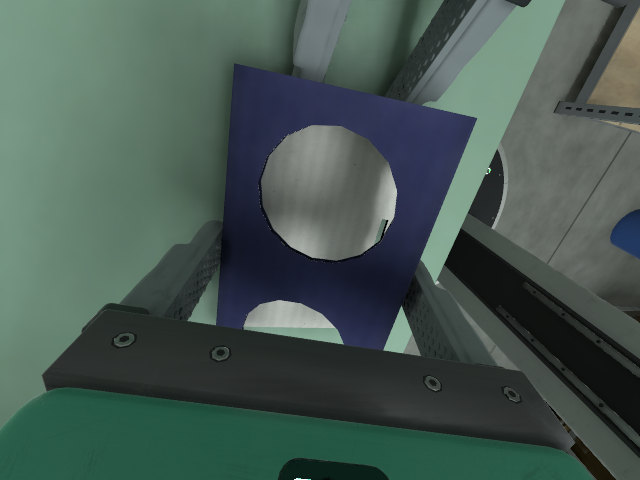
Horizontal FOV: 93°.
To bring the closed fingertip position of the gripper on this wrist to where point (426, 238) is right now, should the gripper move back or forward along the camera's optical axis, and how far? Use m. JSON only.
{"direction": "back", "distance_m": 0.043}

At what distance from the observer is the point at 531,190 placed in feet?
3.984

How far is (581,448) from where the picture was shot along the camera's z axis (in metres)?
2.019

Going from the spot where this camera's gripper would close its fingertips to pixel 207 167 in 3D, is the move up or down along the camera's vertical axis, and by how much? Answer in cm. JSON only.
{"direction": "up", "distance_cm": 4.9}

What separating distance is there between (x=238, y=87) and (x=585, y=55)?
1.381 meters

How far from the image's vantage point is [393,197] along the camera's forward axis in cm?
19.7

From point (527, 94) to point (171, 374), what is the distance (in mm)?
1316

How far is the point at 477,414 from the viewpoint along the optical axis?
6.7 cm

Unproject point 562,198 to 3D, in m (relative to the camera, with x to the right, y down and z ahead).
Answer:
(1.020, -0.175, 1.265)

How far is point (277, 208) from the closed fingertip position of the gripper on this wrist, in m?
0.041

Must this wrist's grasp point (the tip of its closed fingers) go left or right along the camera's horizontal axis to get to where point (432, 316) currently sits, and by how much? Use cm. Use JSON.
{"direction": "right", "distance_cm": 4.9}

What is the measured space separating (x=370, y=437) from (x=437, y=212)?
8.4cm

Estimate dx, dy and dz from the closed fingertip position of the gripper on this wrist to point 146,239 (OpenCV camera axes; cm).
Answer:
(-10.2, -0.8, 1.7)

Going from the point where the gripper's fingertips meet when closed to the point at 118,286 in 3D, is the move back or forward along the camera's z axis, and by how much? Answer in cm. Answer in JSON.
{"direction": "forward", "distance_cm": 2.8}

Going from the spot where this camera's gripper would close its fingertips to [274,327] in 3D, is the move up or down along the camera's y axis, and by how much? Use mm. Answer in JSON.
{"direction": "down", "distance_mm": 60}

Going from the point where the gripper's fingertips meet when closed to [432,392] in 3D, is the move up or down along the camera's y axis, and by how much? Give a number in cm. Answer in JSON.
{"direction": "down", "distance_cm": 2.7}

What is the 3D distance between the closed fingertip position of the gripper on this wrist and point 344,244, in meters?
0.047

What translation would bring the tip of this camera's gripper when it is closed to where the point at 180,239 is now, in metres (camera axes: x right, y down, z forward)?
(-0.083, -0.008, 0.021)

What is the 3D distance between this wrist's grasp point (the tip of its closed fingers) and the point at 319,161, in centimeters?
5.5

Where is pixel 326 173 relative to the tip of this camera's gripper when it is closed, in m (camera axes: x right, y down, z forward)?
(0.007, -0.048, 0.016)
